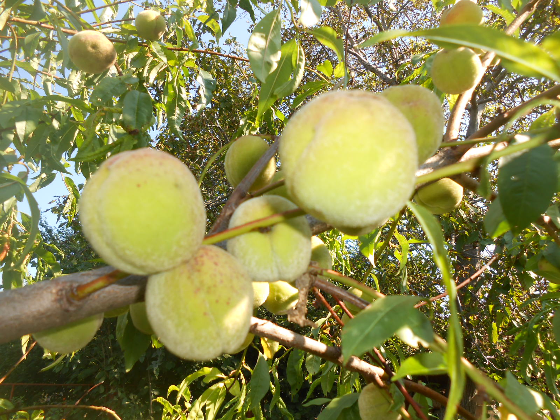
<question>Let's figure out how wide the brown branch located at <313, 348> is. Give it in millimeters.</question>
<answer>10</answer>
<question>Would you mind estimating how wide the unripe green peach located at <349, 159> is in millimeters?</question>
<answer>56</answer>
<question>How far is the unripe green peach located at <349, 159> from where the picture was taken in millimeters?</question>
<answer>176</answer>
<question>distance the brown branch located at <313, 348> and the unripe green peach located at <349, 159>
Give it in millimeters.</question>
<answer>190</answer>
<question>What is the depth value of the green leaf located at <376, 323> in millimeters?</question>
<answer>197</answer>
